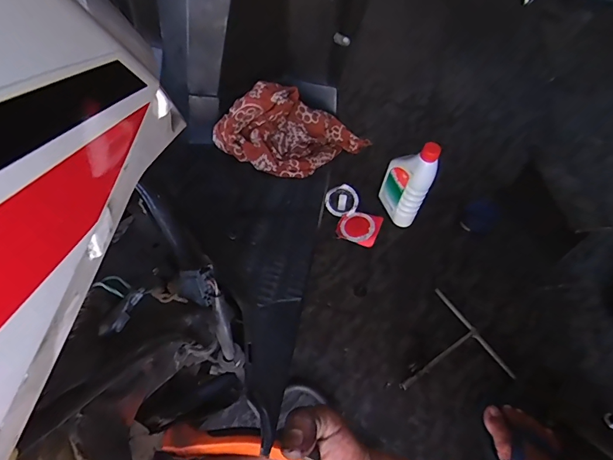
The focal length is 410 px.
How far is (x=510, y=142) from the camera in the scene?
3.130 ft

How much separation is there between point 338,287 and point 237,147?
1.136ft

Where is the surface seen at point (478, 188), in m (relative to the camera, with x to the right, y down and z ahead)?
(0.368, -0.088, 0.878)

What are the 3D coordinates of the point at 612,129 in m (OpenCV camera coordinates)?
(0.837, -0.276, 1.120)

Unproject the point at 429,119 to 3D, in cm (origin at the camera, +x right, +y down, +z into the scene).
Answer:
(29.5, -26.6, 98.5)

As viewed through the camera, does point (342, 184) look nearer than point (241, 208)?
No

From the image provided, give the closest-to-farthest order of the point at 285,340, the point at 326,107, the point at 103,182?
the point at 103,182, the point at 285,340, the point at 326,107

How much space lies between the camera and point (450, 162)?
0.908 metres

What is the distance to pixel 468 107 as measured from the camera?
98.0 centimetres

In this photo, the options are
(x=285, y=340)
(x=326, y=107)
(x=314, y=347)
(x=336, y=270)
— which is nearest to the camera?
(x=285, y=340)

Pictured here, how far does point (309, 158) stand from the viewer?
52.0cm

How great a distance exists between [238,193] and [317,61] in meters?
0.223

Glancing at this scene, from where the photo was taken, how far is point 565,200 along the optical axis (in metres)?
0.693

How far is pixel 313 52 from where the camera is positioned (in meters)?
0.544

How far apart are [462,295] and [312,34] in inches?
19.82

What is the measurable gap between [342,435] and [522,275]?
0.594m

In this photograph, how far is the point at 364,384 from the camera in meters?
0.653

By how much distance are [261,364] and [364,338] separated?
1.340 feet

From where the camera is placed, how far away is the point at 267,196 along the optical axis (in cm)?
46.9

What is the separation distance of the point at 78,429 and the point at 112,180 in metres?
0.097

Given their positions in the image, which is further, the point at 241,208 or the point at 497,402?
the point at 497,402

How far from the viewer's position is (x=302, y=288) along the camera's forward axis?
0.377 metres

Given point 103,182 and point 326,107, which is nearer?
point 103,182
